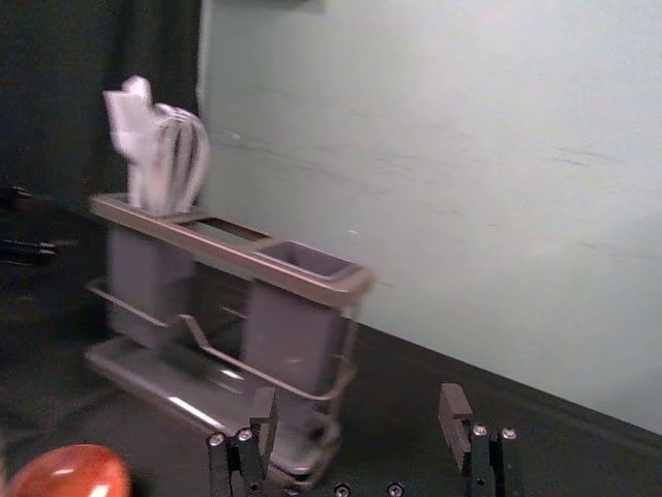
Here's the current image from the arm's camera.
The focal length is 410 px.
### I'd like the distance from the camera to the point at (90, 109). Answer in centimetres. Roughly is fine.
about 80 cm

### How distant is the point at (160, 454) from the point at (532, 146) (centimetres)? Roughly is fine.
about 70 cm

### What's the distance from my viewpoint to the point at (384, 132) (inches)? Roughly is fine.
about 31 in

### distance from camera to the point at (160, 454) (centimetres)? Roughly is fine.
about 30 cm

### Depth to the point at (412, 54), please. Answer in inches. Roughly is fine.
about 29 in

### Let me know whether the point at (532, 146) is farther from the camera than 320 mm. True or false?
true

